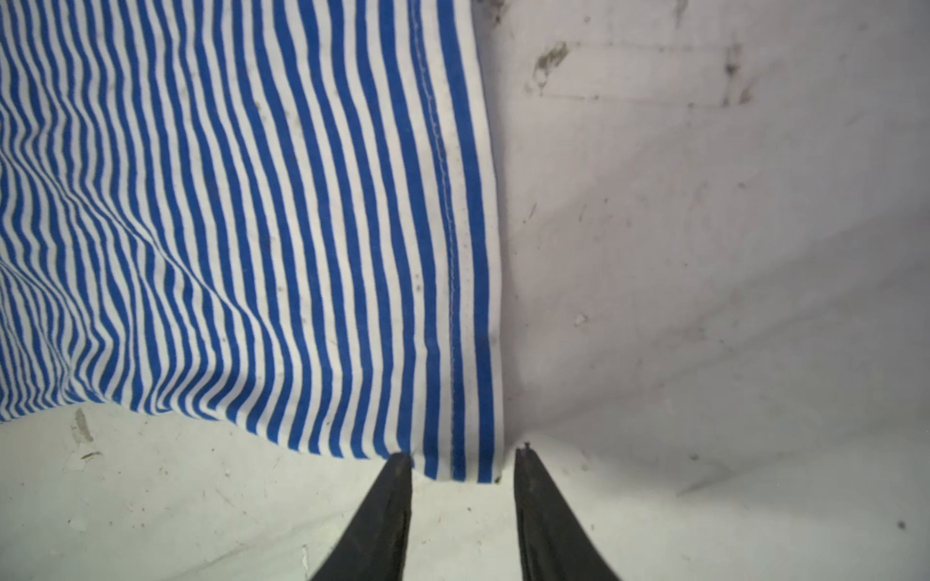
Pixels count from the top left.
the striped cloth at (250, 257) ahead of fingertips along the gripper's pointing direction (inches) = 2.1
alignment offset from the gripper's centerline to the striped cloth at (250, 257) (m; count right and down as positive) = [-0.082, -0.041]
